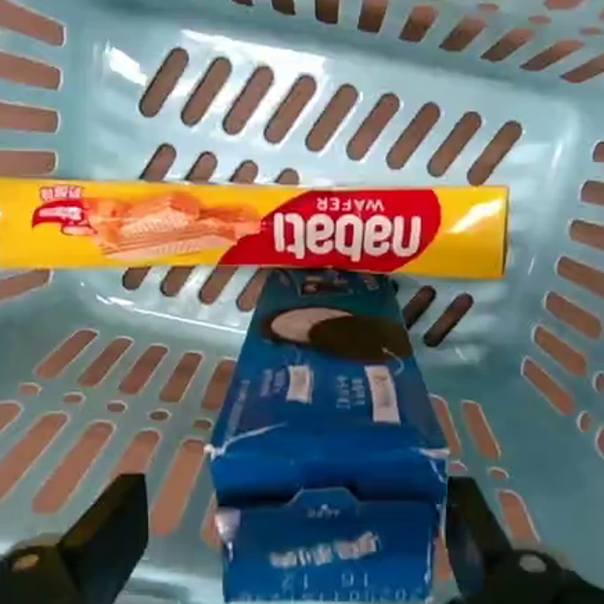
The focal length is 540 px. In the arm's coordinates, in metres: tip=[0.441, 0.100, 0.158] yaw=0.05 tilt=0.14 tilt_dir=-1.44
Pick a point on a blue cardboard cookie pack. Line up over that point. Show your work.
Blue cardboard cookie pack: at (329, 457)
Going straight down, the gripper lands at: (299, 486)
Gap right in the picture ~ 0.009 m
Gap up in the picture ~ 0.020 m
Picture right, in the arm's axes = (cos(yaw), sin(yaw)) = (cos(0.05), sin(0.05)) = (0.999, 0.050)
Picture up, in the arm's axes = (-sin(yaw), cos(yaw)) = (-0.050, 0.999)
Move = gap right * picture right + gap up * picture up = 0.009 * (0.999, 0.050) + 0.020 * (-0.050, 0.999) = (0.008, 0.020) m
Goal = tip + move = (0.441, 0.100) + (0.008, 0.020) = (0.449, 0.120) m
Distance to move = sqrt(0.008**2 + 0.020**2) = 0.022 m
Lined up before moving (within 0.02 m)? 0.022 >= 0.02, so no
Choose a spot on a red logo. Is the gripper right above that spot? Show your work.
Red logo: at (347, 233)
Going straight down, the gripper lands at: (299, 486)
Gap right in the picture ~ 0.015 m
Gap up in the picture ~ 0.066 m
Picture right, in the arm's axes = (cos(yaw), sin(yaw)) = (cos(0.05), sin(0.05)) = (0.999, 0.050)
Picture up, in the arm's axes = (-sin(yaw), cos(yaw)) = (-0.050, 0.999)
Move = gap right * picture right + gap up * picture up = 0.015 * (0.999, 0.050) + 0.066 * (-0.050, 0.999) = (0.012, 0.067) m
Goal = tip + move = (0.441, 0.100) + (0.012, 0.067) = (0.453, 0.167) m
Distance to move = sqrt(0.012**2 + 0.067**2) = 0.068 m
Lined up (within 0.02 m)? 0.068 >= 0.02, so no
